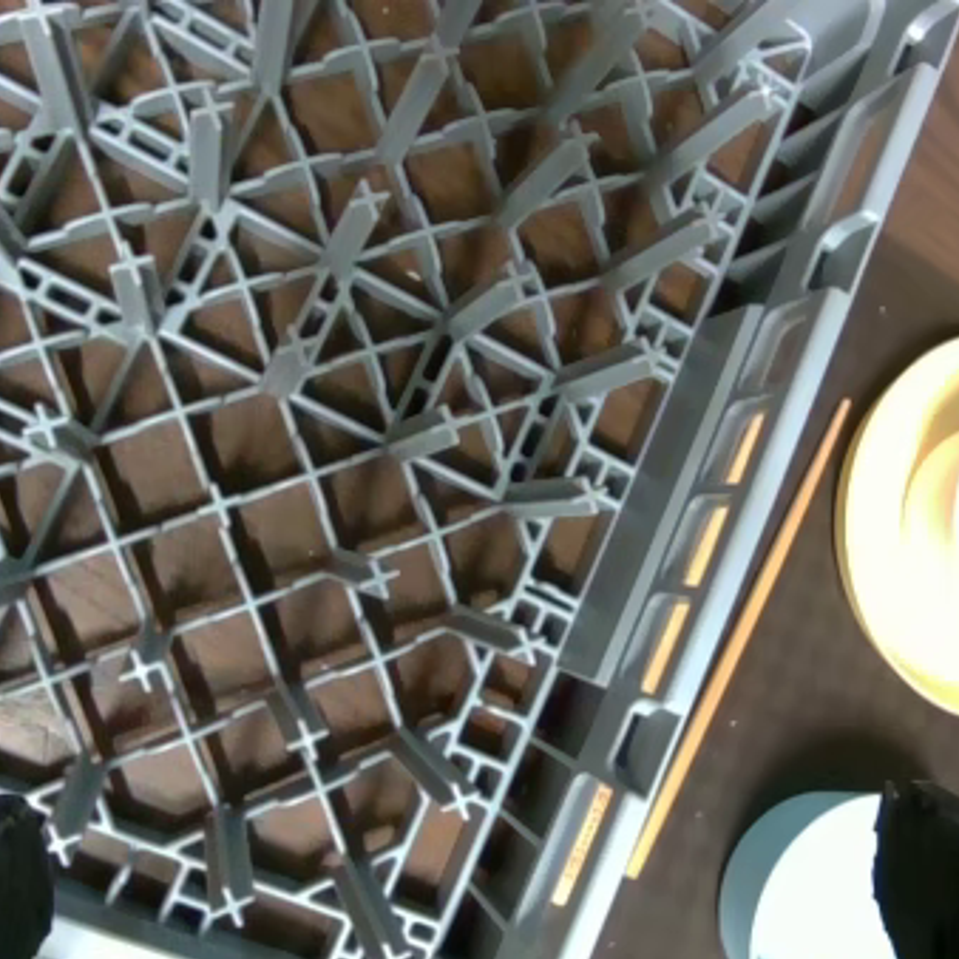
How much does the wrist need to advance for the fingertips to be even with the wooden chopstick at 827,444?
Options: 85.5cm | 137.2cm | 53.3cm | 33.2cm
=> 33.2cm
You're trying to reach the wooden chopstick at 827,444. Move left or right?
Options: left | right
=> right
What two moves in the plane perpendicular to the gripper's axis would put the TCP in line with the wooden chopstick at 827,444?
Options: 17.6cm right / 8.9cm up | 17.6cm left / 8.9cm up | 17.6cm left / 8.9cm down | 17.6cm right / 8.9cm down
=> 17.6cm right / 8.9cm down
